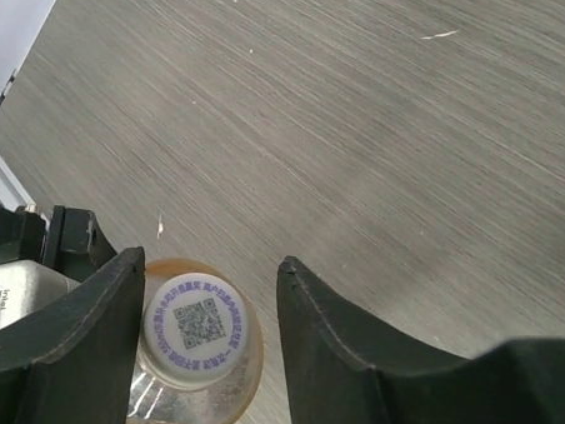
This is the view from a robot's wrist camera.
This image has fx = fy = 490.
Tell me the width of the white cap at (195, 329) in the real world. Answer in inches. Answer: 1.1 in
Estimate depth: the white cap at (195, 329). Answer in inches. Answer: 5.1 in
